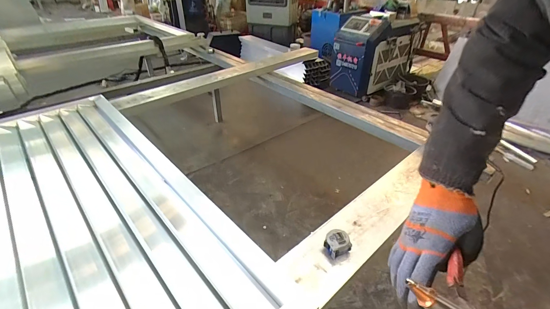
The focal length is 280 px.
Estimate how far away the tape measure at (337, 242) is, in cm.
72.0
